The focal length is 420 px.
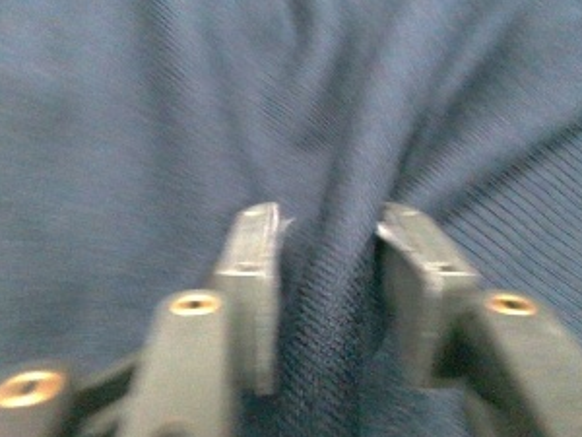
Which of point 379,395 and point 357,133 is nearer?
point 379,395

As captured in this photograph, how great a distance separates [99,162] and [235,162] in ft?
0.152

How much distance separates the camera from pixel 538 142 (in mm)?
139

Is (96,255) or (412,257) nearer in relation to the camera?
(412,257)

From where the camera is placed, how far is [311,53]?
0.523ft

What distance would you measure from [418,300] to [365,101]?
0.076 meters

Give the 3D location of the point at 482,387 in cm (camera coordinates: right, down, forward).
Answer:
(3.0, 2.7, 6.7)

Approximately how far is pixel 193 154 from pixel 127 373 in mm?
89

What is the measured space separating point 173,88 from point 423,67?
0.293 ft

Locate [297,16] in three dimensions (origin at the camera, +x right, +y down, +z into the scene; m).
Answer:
(0.003, -0.082, 0.169)

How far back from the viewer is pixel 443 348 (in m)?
0.076

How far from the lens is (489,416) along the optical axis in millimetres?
64

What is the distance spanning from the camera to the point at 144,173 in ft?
0.457

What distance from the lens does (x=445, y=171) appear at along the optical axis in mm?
126

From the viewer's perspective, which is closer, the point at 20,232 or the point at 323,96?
the point at 20,232

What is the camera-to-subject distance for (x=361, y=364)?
0.309 ft

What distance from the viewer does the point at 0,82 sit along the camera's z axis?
145 millimetres

